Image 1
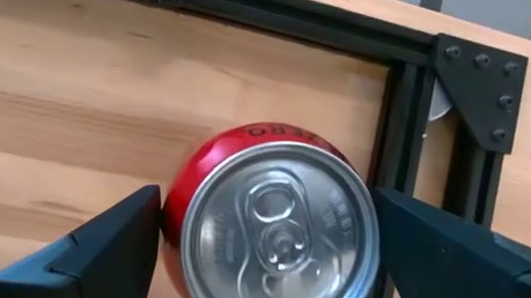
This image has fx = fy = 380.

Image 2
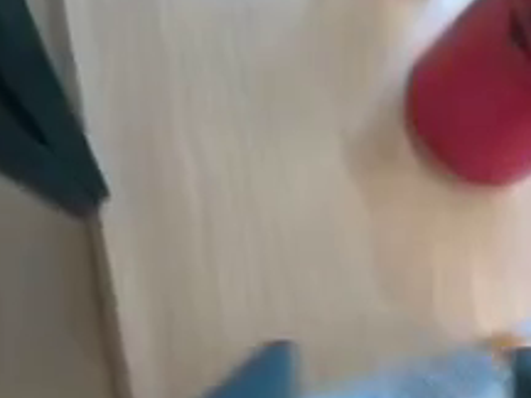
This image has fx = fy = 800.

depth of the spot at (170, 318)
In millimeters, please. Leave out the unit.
247
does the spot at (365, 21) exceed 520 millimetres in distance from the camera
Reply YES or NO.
NO.
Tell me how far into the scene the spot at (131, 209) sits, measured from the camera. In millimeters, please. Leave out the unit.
258
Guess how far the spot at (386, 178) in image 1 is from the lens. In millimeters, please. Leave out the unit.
230
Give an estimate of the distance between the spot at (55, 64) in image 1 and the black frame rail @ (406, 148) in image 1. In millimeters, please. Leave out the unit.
207
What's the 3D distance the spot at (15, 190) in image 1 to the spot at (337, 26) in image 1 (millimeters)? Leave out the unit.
201
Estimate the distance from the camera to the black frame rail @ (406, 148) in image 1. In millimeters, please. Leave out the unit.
229
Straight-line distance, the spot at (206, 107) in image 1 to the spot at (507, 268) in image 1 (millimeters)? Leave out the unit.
174
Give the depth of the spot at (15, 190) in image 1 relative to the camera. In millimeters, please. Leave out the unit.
194
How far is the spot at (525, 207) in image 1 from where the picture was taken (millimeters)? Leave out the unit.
251
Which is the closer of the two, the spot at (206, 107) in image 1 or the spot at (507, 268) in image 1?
spot at (507, 268) in image 1
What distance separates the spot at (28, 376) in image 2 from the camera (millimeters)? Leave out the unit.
268
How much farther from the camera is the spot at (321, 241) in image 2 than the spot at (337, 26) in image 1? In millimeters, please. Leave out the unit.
62
